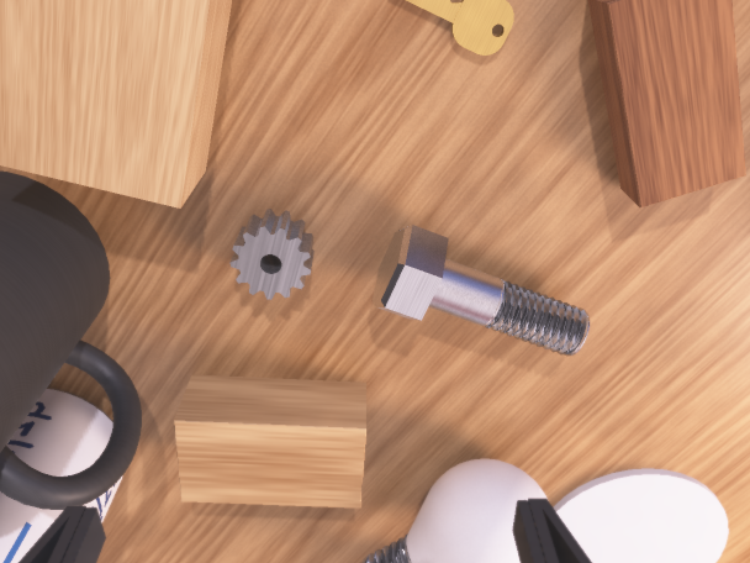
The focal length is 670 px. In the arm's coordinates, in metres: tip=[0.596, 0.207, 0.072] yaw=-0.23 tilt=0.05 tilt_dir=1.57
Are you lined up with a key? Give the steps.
Key: pixel (474, 21)
Where the gripper would land: (337, 227)
Gap right in the image ≈ 0.046 m
Gap up in the image ≈ 0.075 m
Image right, in the arm's axes = (cos(yaw), sin(yaw)) = (cos(-0.23), sin(-0.23)) = (0.974, -0.228)
Image up, in the arm's axes = (-sin(yaw), cos(yaw)) = (0.228, 0.974)
Move = gap right · image right + gap up · image up = 0.046 · (0.974, -0.228) + 0.075 · (0.228, 0.974) = (0.062, 0.063) m
Target = tip + move = (0.596, 0.207) + (0.062, 0.063) = (0.658, 0.270) m
Length of the move = √(0.062² + 0.063²) = 0.088 m
Lined up (within 0.02 m)? 0.088 ≥ 0.02, so no
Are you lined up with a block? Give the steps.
Block: pixel (271, 441)
Where the gripper would land: (337, 227)
Gap right in the image ≈ -0.026 m
Gap up in the image ≈ -0.077 m
Image right, in the arm's axes = (cos(yaw), sin(yaw)) = (cos(-0.23), sin(-0.23)) = (0.974, -0.228)
Image up, in the arm's axes = (-sin(yaw), cos(yaw)) = (0.228, 0.974)
Move = gap right · image right + gap up · image up = -0.026 · (0.974, -0.228) + (-0.077) · (0.228, 0.974) = (-0.043, -0.069) m
Target = tip + move = (0.596, 0.207) + (-0.043, -0.069) = (0.553, 0.138) m
Length of the move = √((-0.043)² + (-0.069)²) = 0.081 m
Lined up (within 0.02 m)? 0.081 ≥ 0.02, so no
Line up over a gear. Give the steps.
Gear: pixel (279, 243)
Where the gripper would land: (337, 227)
Gap right in the image ≈ -0.020 m
Gap up in the image ≈ 0.002 m
Image right, in the arm's axes = (cos(yaw), sin(yaw)) = (cos(-0.23), sin(-0.23)) = (0.974, -0.228)
Image up, in the arm's axes = (-sin(yaw), cos(yaw)) = (0.228, 0.974)
Move = gap right · image right + gap up · image up = -0.020 · (0.974, -0.228) + 0.002 · (0.228, 0.974) = (-0.019, 0.007) m
Target = tip + move = (0.596, 0.207) + (-0.019, 0.007) = (0.577, 0.214) m
Length of the move = √((-0.019)² + 0.007²) = 0.02025 m
Already lined up (within 0.02 m)? 0.02025 ≥ 0.02, so no
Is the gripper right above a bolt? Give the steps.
Bolt: pixel (471, 295)
Where the gripper would land: (337, 227)
Gap right in the image ≈ 0.049 m
Gap up in the image ≈ -0.016 m
Image right, in the arm's axes = (cos(yaw), sin(yaw)) = (cos(-0.23), sin(-0.23)) = (0.974, -0.228)
Image up, in the arm's axes = (-sin(yaw), cos(yaw)) = (0.228, 0.974)
Move = gap right · image right + gap up · image up = 0.049 · (0.974, -0.228) + (-0.016) · (0.228, 0.974) = (0.044, -0.027) m
Target = tip + move = (0.596, 0.207) + (0.044, -0.027) = (0.640, 0.180) m
Length of the move = √(0.044² + (-0.027)²) = 0.052 m
Lined up (within 0.02 m)? 0.052 ≥ 0.02, so no
